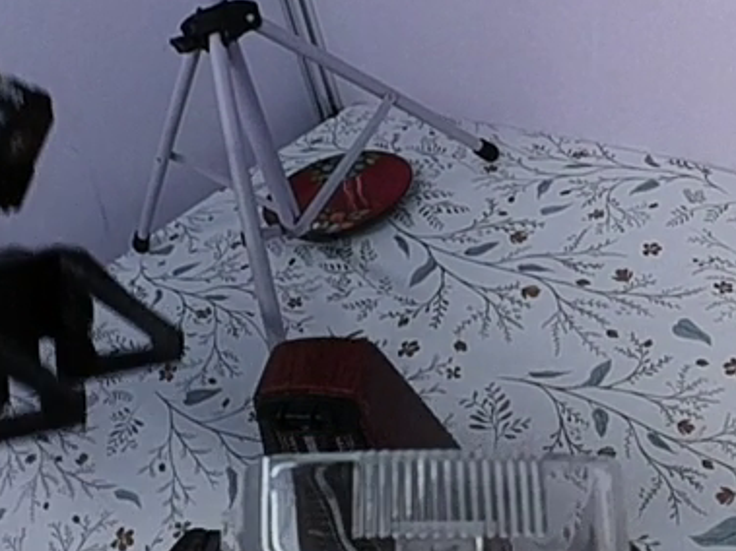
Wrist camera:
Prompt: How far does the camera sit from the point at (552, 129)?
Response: I'd say 68.5 centimetres.

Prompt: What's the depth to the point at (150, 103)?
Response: I'd say 76.1 centimetres.

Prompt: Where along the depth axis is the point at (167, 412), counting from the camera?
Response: The point at (167, 412) sits about 50.5 centimetres away.

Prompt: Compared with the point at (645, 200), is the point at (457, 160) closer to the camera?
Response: no

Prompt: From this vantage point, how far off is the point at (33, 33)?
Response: It's 63.3 centimetres away.

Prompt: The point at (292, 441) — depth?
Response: I'd estimate 21.2 centimetres.

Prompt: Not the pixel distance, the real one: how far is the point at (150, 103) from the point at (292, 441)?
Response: Around 65.5 centimetres, point to point.

